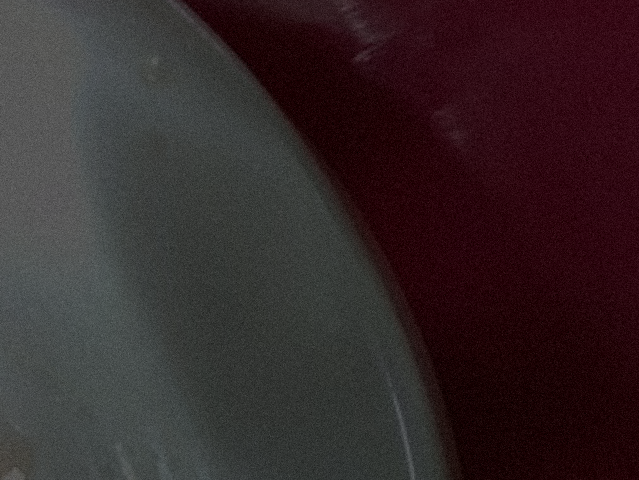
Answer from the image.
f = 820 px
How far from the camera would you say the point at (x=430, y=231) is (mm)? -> 105 millimeters
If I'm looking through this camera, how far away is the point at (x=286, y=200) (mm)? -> 112 millimeters
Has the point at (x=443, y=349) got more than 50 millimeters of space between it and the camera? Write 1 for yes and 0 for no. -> 1
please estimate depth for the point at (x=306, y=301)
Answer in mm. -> 112 millimeters
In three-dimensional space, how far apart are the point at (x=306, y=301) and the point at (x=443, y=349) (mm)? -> 20 millimeters
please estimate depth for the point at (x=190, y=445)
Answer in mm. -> 124 millimeters
